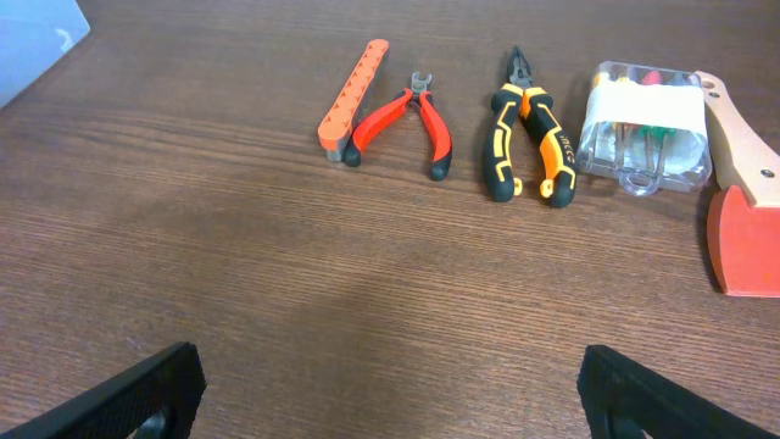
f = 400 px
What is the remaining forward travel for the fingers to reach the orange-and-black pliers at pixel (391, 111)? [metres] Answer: 0.222 metres
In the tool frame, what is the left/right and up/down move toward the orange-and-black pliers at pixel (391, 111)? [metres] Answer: 0.002 metres right, then 0.022 metres up
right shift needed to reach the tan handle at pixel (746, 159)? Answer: yes
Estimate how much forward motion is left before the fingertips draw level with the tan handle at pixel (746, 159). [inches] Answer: 6.6 inches
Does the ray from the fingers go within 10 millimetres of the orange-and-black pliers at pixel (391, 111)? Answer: no
